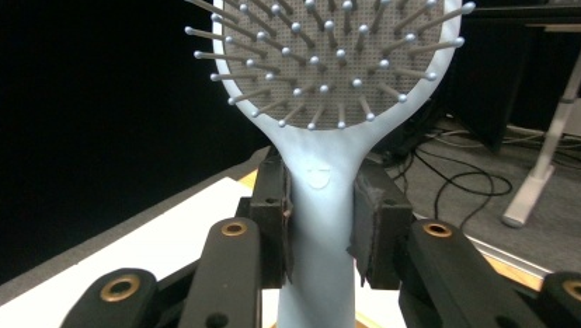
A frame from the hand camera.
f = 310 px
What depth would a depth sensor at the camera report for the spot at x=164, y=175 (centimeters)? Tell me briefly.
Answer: About 75.7 cm from the camera.
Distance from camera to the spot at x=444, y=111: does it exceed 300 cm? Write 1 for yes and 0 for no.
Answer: 0
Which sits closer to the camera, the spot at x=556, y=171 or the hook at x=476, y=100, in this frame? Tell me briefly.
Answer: I don't see a hook.
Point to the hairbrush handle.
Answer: x=320, y=229
